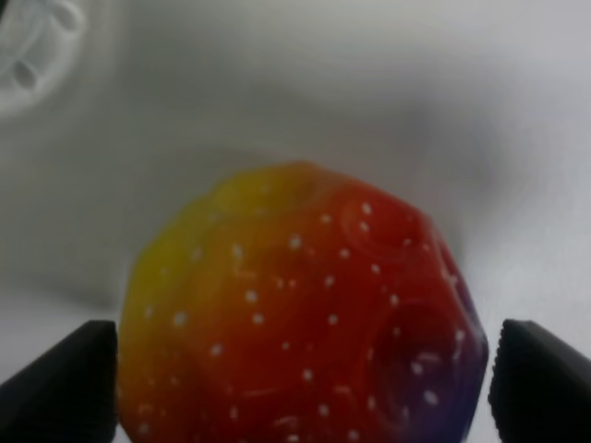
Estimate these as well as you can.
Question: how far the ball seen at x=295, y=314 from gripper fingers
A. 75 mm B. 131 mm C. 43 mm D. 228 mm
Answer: C

